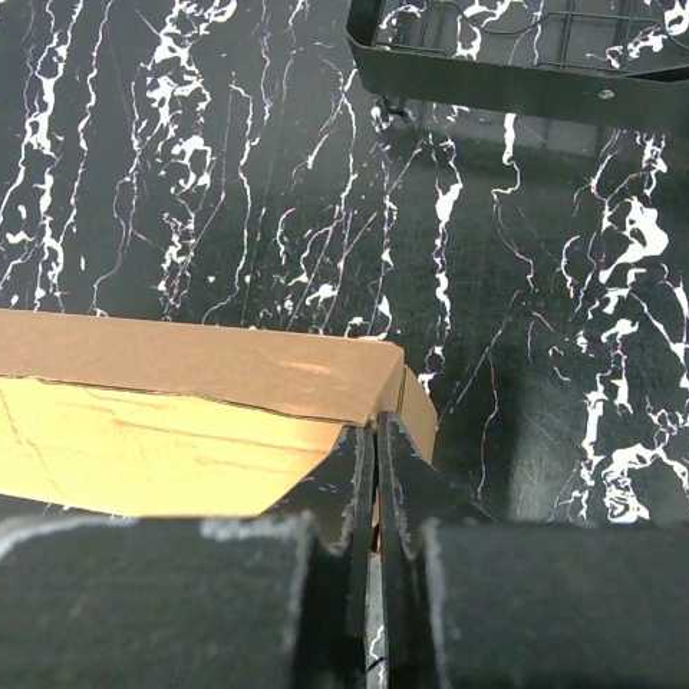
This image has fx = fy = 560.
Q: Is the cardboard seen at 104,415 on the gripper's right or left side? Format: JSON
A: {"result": "left"}
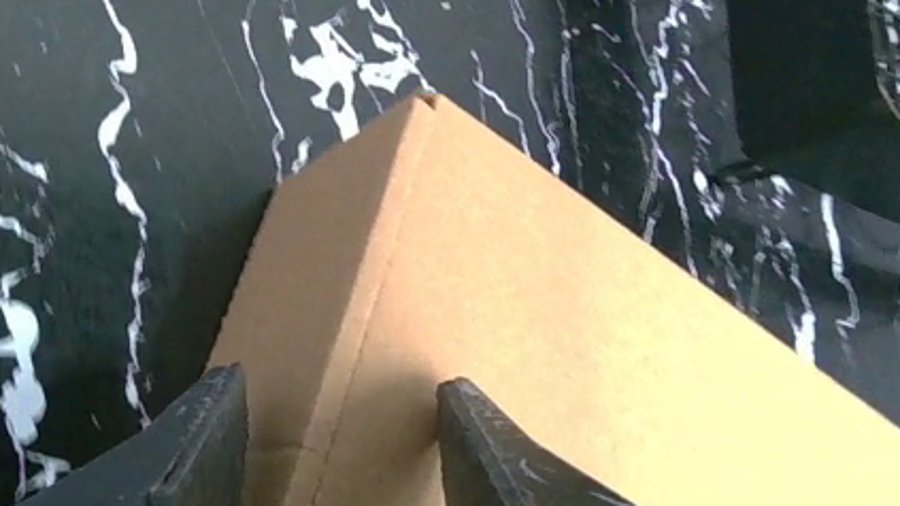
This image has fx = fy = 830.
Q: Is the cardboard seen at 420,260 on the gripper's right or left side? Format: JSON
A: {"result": "right"}
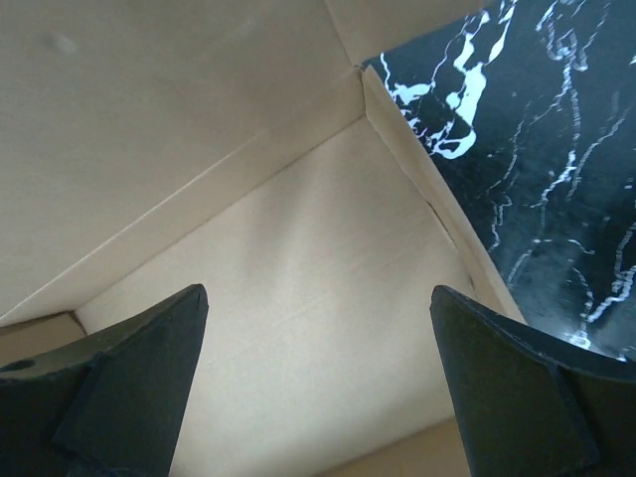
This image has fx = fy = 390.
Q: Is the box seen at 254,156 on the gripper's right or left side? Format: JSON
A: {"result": "left"}
